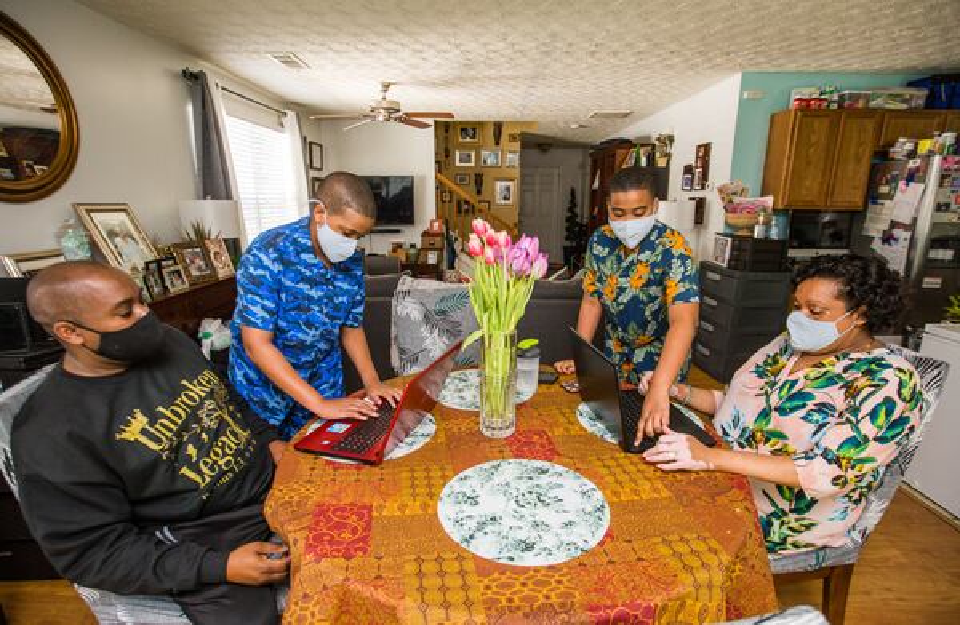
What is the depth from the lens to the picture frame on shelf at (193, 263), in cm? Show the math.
Opposite edges: (184, 242), (204, 282)
Real size parallel to the image plane ≈ 28.4 cm
Size in the image = √((204 − 184)² + (282 − 242)²) = 45 px
Focal length ≈ 460 px
Distance from the camera = focal length × real size / size in the image = 460 × 28.4 / 45 = 290.3 cm
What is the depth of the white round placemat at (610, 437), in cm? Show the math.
Opposite edges: (578, 423), (704, 424)
Real size parallel to the image plane ≈ 34.3 cm
Size in the image = √((704 − 578)² + (424 − 423)²) = 126 px
Distance from the camera = focal length × real size / size in the image = 460 × 34.3 / 126 = 125.2 cm
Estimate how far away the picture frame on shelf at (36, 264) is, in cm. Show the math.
Opposite edges: (3, 266), (65, 259)
Real size parallel to the image plane ≈ 28.5 cm
Size in the image = √((65 − 3)² + (266 − 259)²) = 62 px
Distance from the camera = focal length × real size / size in the image = 460 × 28.5 / 62 = 211.5 cm
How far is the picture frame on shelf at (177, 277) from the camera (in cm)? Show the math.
Opposite edges: (172, 265), (179, 291)
Real size parallel to the image plane ≈ 16.3 cm
Size in the image = √((179 − 172)² + (291 − 265)²) = 27 px
Distance from the camera = focal length × real size / size in the image = 460 × 16.3 / 27 = 277.7 cm
